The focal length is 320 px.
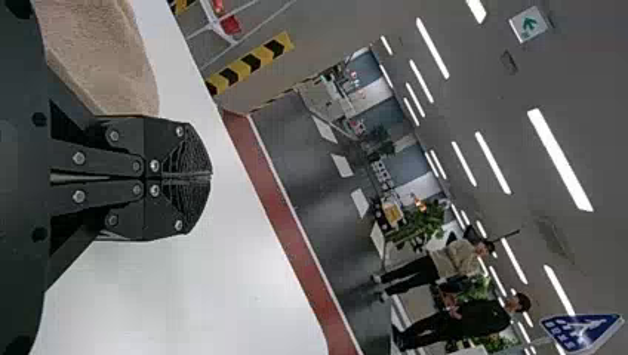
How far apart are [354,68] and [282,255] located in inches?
393.14

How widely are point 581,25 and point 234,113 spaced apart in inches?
110.00

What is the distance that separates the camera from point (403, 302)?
20.973 feet

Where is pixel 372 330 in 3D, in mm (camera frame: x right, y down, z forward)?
(632, 1823, 3772)

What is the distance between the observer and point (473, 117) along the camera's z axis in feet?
19.038

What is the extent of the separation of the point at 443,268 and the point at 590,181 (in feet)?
6.806

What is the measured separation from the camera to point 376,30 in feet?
8.464

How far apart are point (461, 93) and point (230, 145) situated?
604.3 centimetres

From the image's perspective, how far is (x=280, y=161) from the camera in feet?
11.586

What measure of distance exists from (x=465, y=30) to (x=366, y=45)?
7.690 feet

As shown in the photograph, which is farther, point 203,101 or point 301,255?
point 301,255

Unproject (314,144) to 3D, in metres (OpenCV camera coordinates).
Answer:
(-0.074, -0.575, 5.809)

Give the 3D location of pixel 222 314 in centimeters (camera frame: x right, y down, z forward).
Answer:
(-10.4, 15.0, 34.7)

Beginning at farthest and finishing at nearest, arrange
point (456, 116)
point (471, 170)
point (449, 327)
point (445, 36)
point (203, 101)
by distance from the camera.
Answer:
1. point (471, 170)
2. point (456, 116)
3. point (445, 36)
4. point (449, 327)
5. point (203, 101)

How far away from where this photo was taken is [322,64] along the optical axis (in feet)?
8.898

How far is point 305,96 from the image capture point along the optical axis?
7.041 m

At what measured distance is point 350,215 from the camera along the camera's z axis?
227.61 inches

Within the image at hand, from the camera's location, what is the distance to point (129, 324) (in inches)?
9.82

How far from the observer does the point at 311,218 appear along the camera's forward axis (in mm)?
3624

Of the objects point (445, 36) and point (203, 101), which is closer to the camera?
point (203, 101)

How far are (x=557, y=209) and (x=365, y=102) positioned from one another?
21.788 feet

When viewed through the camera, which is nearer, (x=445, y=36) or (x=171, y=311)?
(x=171, y=311)

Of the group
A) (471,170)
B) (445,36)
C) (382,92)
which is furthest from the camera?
(382,92)
